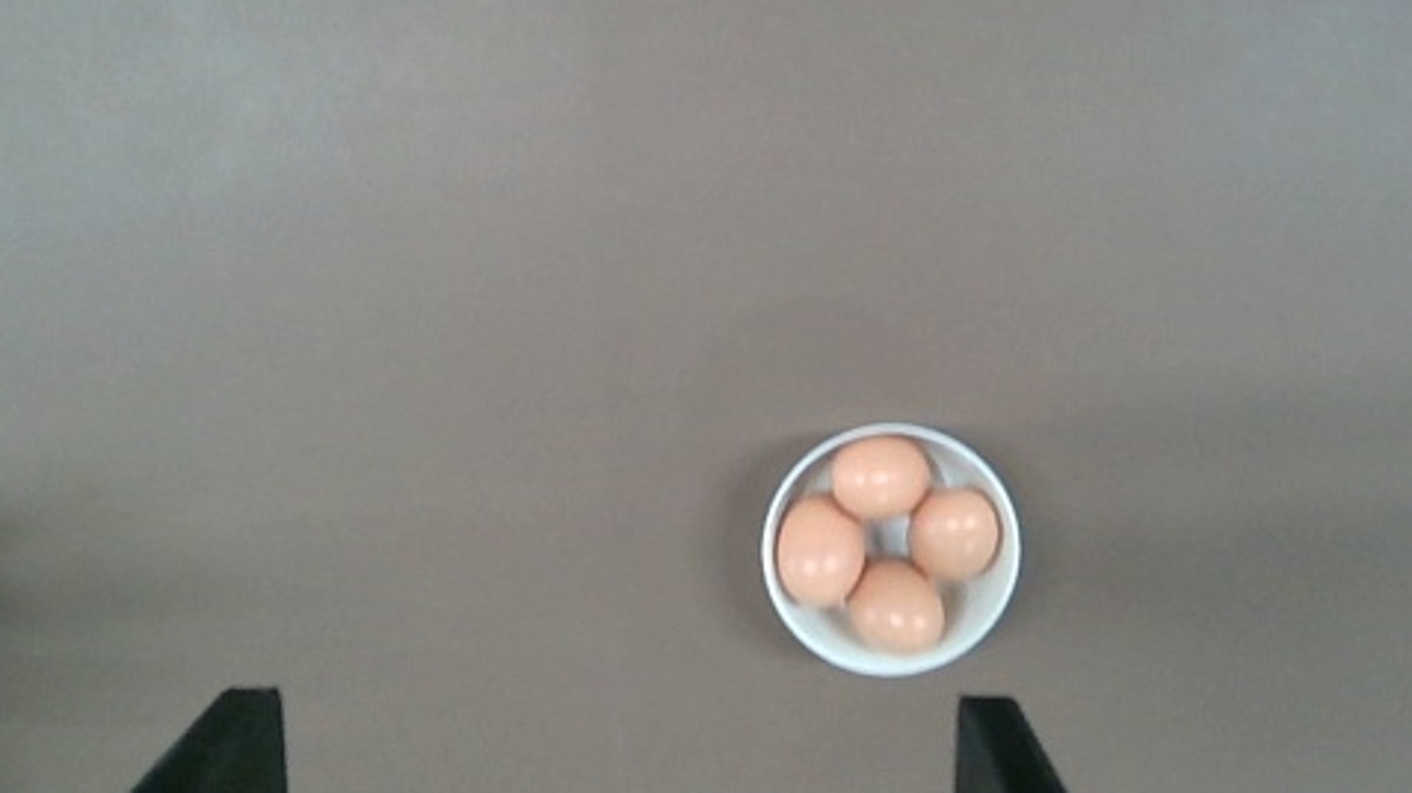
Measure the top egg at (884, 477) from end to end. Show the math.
True size ≈ 4.6 cm
Edges: (833, 477), (930, 477)
Size in pixels = 930 − 833 = 97 px
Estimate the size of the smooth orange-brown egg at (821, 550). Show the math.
True size ≈ 4.8 cm
Edges: (821, 498), (821, 605)
Size in pixels = 605 − 498 = 107 px
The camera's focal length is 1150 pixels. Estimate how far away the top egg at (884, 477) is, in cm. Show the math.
Distance = focal length × true size ÷ size in pixels = 1150 × 4.6 ÷ 97 = 54.5 cm
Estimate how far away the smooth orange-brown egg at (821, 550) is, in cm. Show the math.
Distance = focal length × true size ÷ size in pixels = 1150 × 4.8 ÷ 107 = 51.6 cm
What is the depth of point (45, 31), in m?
0.565
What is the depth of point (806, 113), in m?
0.555
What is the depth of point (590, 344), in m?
0.572
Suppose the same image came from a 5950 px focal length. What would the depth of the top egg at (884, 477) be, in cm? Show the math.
Distance = focal length × true size ÷ size in pixels = 5950 × 4.6 ÷ 97 = 282.2 cm
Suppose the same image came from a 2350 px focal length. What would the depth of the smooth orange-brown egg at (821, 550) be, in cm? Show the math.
Distance = focal length × true size ÷ size in pixels = 2350 × 4.8 ÷ 107 = 105.4 cm
